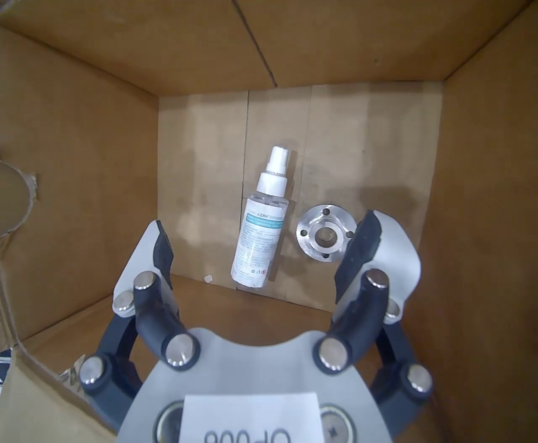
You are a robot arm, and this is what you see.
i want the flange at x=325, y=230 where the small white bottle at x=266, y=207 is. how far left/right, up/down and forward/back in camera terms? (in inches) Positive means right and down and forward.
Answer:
-2.1, -0.8, 0.0
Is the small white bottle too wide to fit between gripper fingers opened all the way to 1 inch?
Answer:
Yes
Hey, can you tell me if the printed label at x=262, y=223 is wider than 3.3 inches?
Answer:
No
